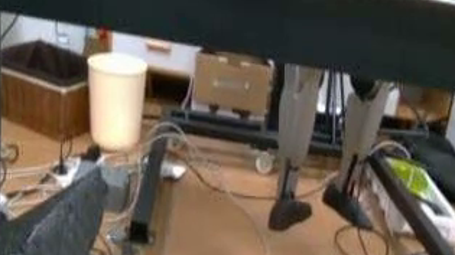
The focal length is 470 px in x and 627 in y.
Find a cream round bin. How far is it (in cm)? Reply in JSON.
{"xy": [116, 74], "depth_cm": 187.2}
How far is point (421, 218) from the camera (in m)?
1.631
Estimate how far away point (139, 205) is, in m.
1.380
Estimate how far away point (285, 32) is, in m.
0.275
